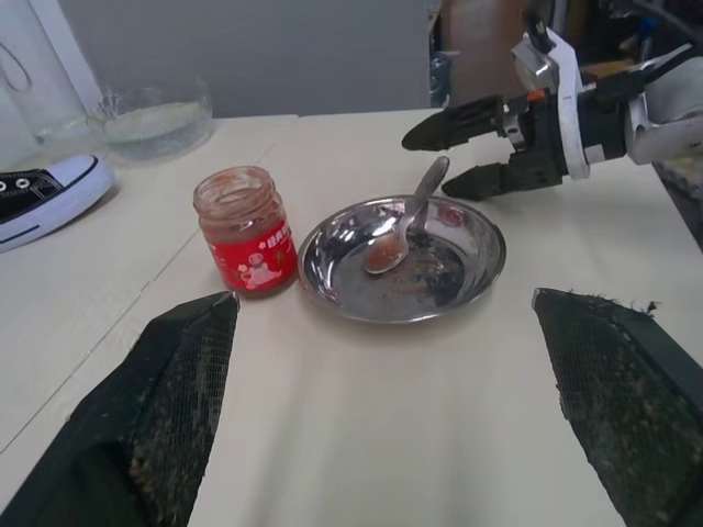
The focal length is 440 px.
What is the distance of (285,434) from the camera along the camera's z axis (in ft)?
0.75

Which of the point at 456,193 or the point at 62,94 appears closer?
the point at 456,193

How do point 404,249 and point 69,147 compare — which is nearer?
point 404,249

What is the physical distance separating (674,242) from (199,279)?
34.9 centimetres

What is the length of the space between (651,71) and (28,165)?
73.5 cm

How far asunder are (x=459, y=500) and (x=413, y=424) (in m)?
0.04

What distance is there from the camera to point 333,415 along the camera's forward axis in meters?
0.23

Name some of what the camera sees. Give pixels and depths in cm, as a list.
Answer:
- round steel dish (461, 270): 29.3 cm
- spoon (410, 216): 33.4 cm
- jam jar (247, 230): 27.6 cm

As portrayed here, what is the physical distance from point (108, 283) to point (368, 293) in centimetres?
22.6

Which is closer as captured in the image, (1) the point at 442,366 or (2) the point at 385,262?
(1) the point at 442,366

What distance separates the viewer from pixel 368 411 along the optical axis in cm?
23.2

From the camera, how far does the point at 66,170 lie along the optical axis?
1.513ft

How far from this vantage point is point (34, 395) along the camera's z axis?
0.912 feet

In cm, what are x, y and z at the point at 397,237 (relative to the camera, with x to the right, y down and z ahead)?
(3.6, -2.5, 32.9)

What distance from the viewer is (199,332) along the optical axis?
78 millimetres

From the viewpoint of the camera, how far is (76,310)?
34.4cm

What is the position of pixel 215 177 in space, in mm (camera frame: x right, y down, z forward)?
(-91, -64, 297)

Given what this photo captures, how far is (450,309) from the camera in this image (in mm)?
253
